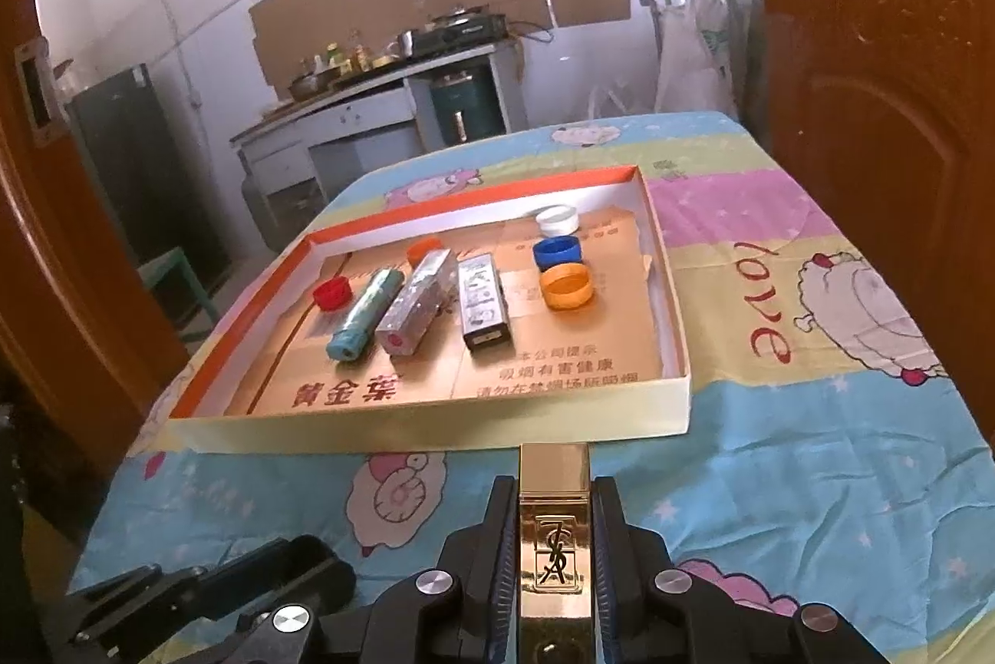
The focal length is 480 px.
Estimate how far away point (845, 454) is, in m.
0.165
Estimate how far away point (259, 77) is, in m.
1.739
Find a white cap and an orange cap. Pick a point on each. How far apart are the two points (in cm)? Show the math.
White cap: at (556, 221), depth ≈ 33.6 cm
Orange cap: at (565, 283), depth ≈ 26.7 cm
Gap across the image ≈ 6.0 cm
Depth gap = 33.6 − 26.7 = 6.9 cm
Distance = √(gap across the image² + depth gap²) = √(6.0² + 6.9²) = 9.1 cm
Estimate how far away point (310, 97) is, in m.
1.468
